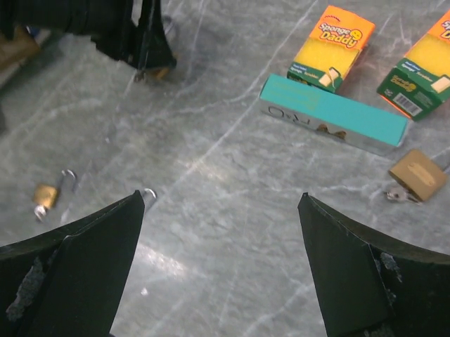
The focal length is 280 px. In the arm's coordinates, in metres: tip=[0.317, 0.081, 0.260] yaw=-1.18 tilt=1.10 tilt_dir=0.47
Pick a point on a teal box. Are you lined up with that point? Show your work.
Teal box: at (368, 128)
Going straight down, the gripper lands at: (258, 218)
Gap right in the picture ≈ 0.144 m
Gap up in the picture ≈ 0.109 m
Picture right, in the arm's axes = (cos(yaw), sin(yaw)) = (cos(-1.18), sin(-1.18)) = (0.381, -0.925)
Picture up, in the arm's axes = (-sin(yaw), cos(yaw)) = (0.925, 0.381)
Move = gap right · picture right + gap up · picture up = 0.144 · (0.381, -0.925) + 0.109 · (0.925, 0.381) = (0.156, -0.092) m
Goal = tip + move = (0.317, 0.081) + (0.156, -0.092) = (0.473, -0.011) m
Distance to move = √(0.156² + (-0.092)²) = 0.181 m
Lined up (within 0.02 m)? 0.181 ≥ 0.02, so no
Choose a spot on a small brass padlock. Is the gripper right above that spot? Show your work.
Small brass padlock: at (46, 196)
Going straight down, the gripper lands at: (258, 218)
Gap right in the picture ≈ -0.335 m
Gap up in the picture ≈ 0.034 m
Picture right, in the arm's axes = (cos(yaw), sin(yaw)) = (cos(-1.18), sin(-1.18)) = (0.381, -0.925)
Picture up, in the arm's axes = (-sin(yaw), cos(yaw)) = (0.925, 0.381)
Move = gap right · picture right + gap up · picture up = -0.335 · (0.381, -0.925) + 0.034 · (0.925, 0.381) = (-0.096, 0.323) m
Goal = tip + move = (0.317, 0.081) + (-0.096, 0.323) = (0.221, 0.404) m
Distance to move = √((-0.096)² + 0.323²) = 0.337 m
Lined up (within 0.02 m)? 0.337 ≥ 0.02, so no
